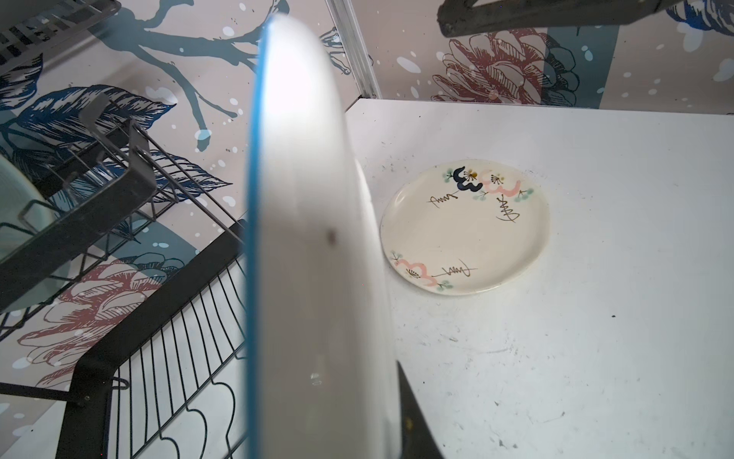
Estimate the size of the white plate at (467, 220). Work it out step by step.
True span ≈ 19.4 cm
Edge pixels: (382, 240), (548, 213)
Span in the image = √((548 − 382)² + (240 − 213)²) = 168 px
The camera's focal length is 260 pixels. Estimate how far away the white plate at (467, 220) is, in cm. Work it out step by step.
Distance from the camera = focal length × true span ÷ span in the image = 260 × 19.4 ÷ 168 = 30.0 cm
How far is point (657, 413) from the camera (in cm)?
18.7
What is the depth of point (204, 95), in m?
0.490
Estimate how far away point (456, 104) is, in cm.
50.8
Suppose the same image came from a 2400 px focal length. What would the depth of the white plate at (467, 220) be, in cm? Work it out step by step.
Distance from the camera = focal length × true span ÷ span in the image = 2400 × 19.4 ÷ 168 = 277.1 cm
